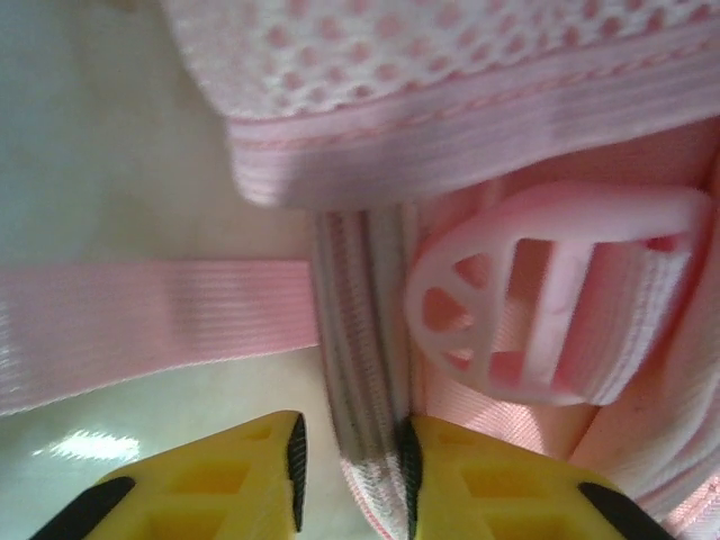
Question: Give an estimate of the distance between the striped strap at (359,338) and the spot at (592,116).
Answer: About 5.5 centimeters.

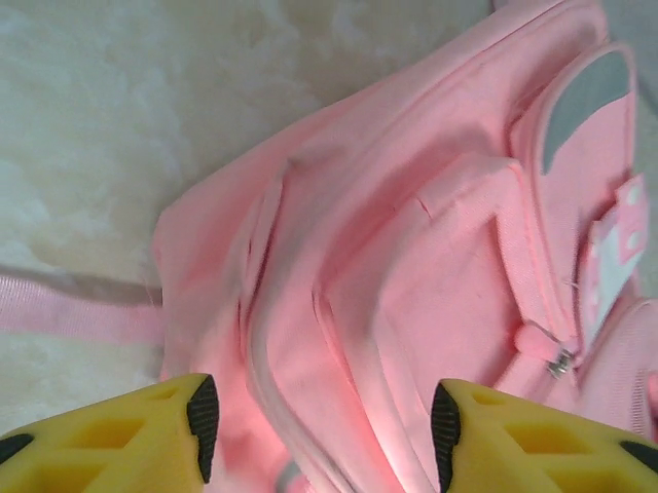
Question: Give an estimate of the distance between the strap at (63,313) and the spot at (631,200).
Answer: About 32.9 centimeters.

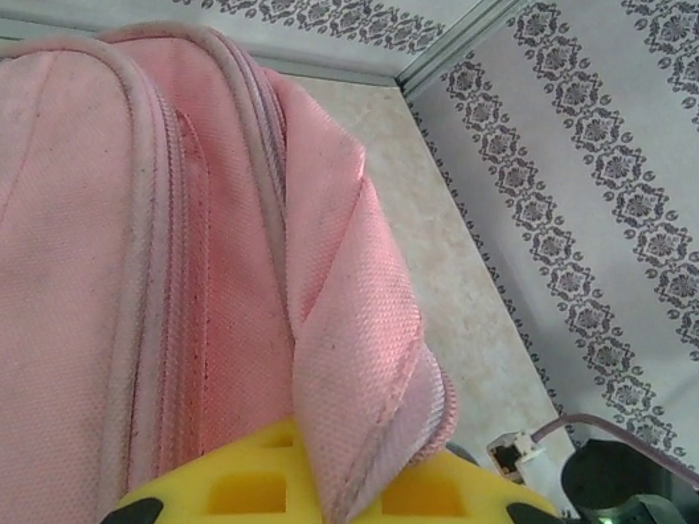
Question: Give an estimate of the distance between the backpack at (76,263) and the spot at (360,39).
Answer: About 70.0 centimeters.

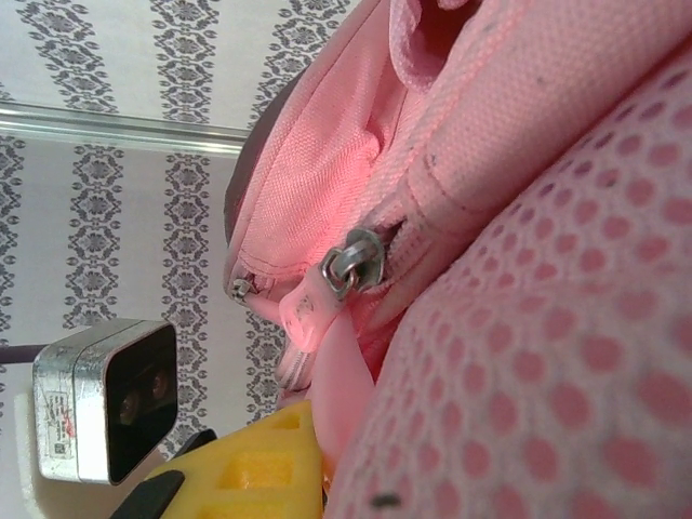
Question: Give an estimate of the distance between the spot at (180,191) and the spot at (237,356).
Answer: About 29.2 centimeters.

